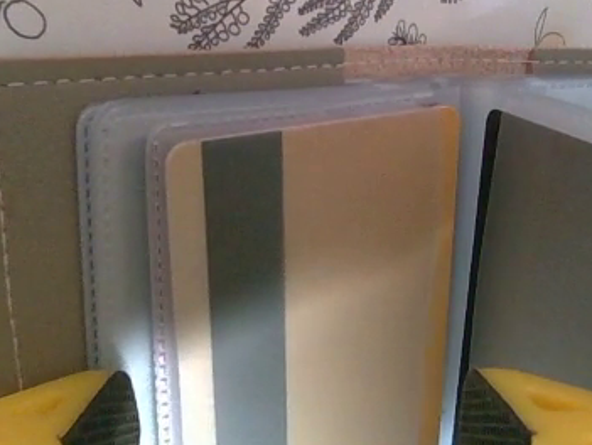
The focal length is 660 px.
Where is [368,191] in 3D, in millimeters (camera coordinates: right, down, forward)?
(11, -5, 104)

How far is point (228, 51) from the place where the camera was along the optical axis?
0.331 feet

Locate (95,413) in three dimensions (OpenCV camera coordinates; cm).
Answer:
(-2.4, 2.3, 8.0)

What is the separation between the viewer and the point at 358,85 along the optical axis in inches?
4.51

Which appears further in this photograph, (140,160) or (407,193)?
(407,193)

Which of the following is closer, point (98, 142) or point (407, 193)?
point (98, 142)

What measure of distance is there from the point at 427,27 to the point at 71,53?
66 millimetres

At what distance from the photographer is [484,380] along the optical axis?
0.286 ft

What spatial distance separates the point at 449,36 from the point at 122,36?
2.56 inches

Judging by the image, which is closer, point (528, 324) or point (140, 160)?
point (140, 160)

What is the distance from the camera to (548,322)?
10.7cm

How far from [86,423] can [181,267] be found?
23 mm

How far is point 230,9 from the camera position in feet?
0.325

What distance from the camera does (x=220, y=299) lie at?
9.4 centimetres

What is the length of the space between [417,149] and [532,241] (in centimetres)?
2.4

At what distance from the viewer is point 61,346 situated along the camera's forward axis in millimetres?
96

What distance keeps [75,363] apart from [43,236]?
0.020 meters

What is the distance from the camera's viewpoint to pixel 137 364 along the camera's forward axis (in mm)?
96

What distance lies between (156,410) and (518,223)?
6.5cm

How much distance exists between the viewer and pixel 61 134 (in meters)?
0.089

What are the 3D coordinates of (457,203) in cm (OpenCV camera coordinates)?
(2.9, -0.4, 11.9)
